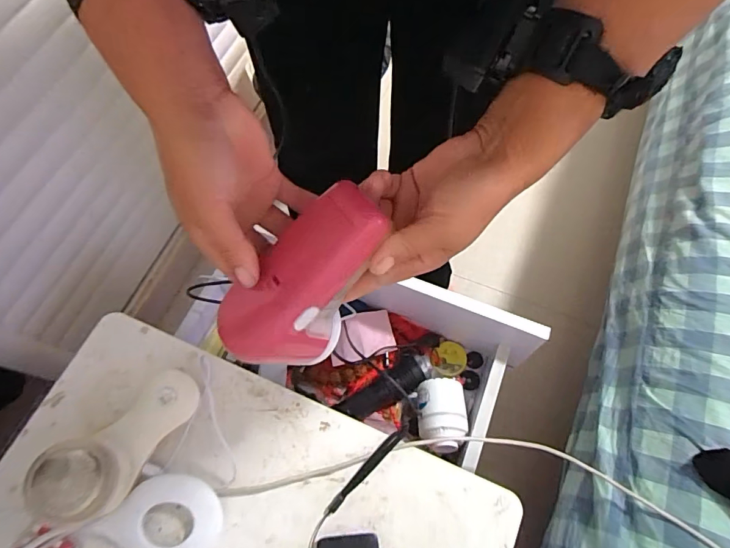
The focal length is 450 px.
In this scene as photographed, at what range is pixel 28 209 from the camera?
2.048ft

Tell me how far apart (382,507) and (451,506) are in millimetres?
64

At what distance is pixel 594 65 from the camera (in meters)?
0.253

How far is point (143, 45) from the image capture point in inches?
9.52

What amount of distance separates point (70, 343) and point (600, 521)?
0.806 meters

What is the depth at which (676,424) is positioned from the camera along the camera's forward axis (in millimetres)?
436

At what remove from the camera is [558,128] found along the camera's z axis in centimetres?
26.8

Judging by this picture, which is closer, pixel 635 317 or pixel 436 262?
pixel 436 262

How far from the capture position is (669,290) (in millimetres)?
520

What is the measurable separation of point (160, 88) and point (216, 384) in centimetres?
29.9

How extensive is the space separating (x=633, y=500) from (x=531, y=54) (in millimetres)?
412

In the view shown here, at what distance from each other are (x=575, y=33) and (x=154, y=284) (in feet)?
2.872

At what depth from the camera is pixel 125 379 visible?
0.460m

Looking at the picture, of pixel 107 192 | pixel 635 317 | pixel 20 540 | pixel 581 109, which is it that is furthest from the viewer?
pixel 107 192

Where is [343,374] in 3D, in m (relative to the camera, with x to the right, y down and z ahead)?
(-0.027, 0.133, 0.584)

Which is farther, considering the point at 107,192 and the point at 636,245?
the point at 107,192

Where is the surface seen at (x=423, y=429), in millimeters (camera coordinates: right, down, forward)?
(69, 185, 521)

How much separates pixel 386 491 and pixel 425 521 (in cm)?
4.4

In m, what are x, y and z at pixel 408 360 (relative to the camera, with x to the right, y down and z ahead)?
(0.057, 0.114, 0.577)

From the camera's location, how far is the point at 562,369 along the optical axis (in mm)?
906

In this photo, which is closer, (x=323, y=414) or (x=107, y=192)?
(x=323, y=414)

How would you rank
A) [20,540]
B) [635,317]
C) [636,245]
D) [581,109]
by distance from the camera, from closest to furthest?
[581,109], [20,540], [635,317], [636,245]

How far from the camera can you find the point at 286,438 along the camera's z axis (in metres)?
0.431
